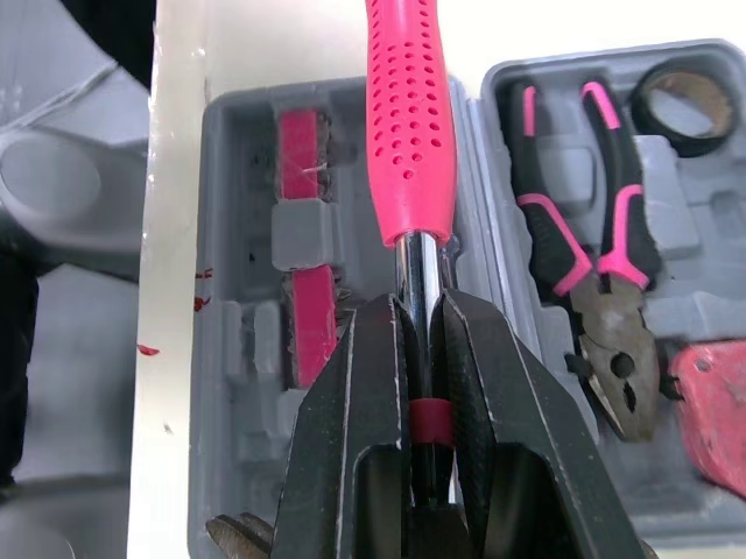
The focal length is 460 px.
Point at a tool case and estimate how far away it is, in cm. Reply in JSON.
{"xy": [245, 396], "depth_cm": 18.1}
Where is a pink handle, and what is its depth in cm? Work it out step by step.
Position in the image: (410, 142)
Edge pixels: (366, 123), (451, 123)
Size in pixels = 451 − 366 = 85 px
True size ≈ 2.2 cm
Depth = focal length × true size / size in pixels = 460 × 2.2 / 85 = 11.9 cm
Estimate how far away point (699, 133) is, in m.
0.19
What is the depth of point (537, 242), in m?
0.18
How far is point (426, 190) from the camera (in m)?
0.10
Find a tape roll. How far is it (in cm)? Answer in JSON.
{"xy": [705, 99], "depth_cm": 19.4}
